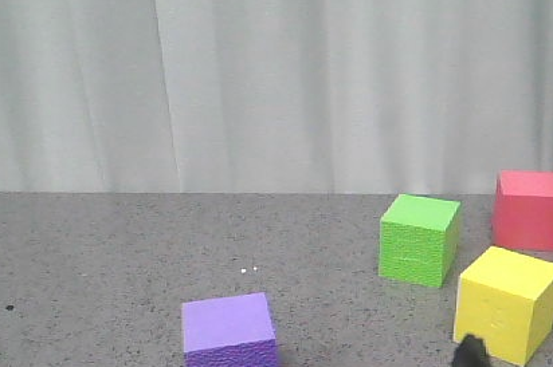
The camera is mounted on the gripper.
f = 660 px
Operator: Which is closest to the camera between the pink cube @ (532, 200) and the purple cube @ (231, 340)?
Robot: purple cube
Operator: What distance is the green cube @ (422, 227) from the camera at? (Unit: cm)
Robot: 57.6
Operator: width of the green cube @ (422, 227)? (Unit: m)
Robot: 0.073
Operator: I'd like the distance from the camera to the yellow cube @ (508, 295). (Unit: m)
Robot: 0.481
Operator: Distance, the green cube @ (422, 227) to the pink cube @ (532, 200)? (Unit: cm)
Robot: 12.6
